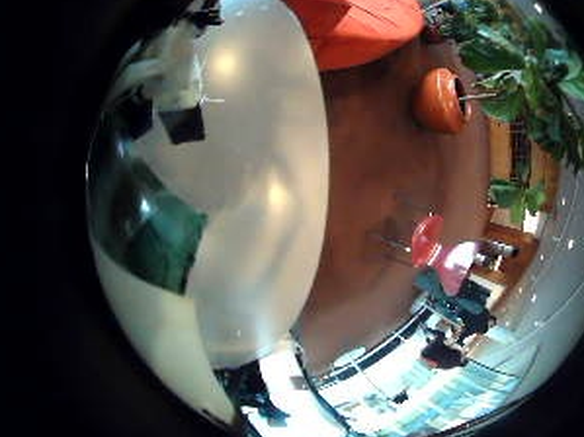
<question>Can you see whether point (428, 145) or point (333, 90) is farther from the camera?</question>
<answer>Point (428, 145)</answer>
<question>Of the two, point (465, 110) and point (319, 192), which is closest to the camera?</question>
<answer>Point (319, 192)</answer>
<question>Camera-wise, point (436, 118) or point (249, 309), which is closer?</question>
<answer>Point (249, 309)</answer>
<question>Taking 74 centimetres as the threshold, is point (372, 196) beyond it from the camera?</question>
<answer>Yes</answer>
